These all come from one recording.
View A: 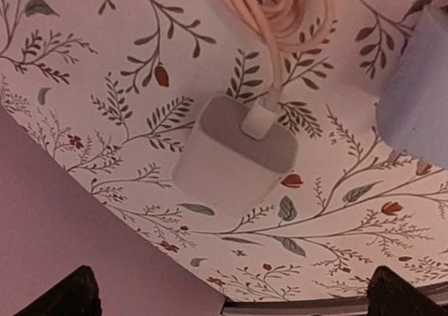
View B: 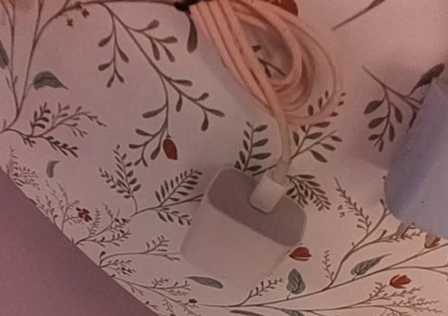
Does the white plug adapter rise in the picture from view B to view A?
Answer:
yes
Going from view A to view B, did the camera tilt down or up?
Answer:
up
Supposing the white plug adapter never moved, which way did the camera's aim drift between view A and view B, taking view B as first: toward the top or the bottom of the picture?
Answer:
the bottom
